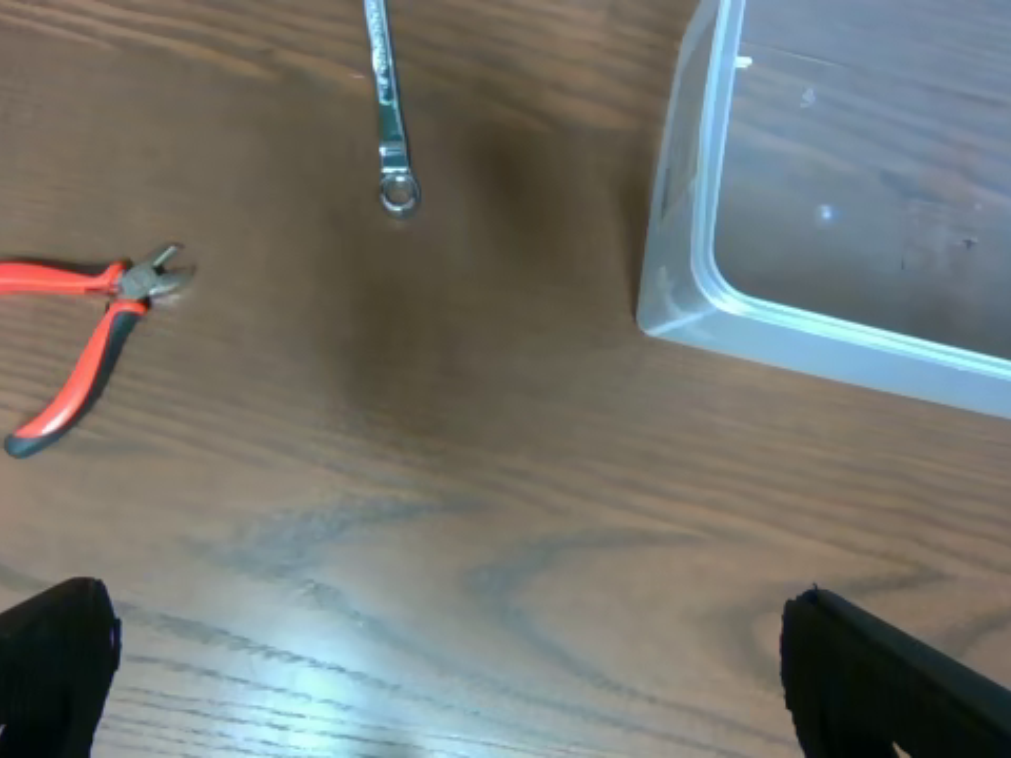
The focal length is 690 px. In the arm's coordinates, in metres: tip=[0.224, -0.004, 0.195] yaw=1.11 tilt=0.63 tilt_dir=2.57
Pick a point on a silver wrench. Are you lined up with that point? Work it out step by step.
Silver wrench: pixel (397, 171)
Spot straight below the gripper: (409, 536)
Gap right in the image ≈ -0.010 m
Gap up in the image ≈ 0.165 m
Image right, in the arm's axes = (cos(yaw), sin(yaw)) = (cos(1.11), sin(1.11)) = (0.445, 0.896)
Image up, in the arm's axes = (-sin(yaw), cos(yaw)) = (-0.896, 0.445)
Move = gap right × image right + gap up × image up = -0.010 × (0.445, 0.896) + 0.165 × (-0.896, 0.445) = (-0.152, 0.064) m
Goal = tip + move = (0.224, -0.004) + (-0.152, 0.064) = (0.072, 0.060) m
Length of the move = √((-0.152)² + 0.064²) = 0.165 m
Lined up (within 0.02 m)? 0.165 ≥ 0.02, so no
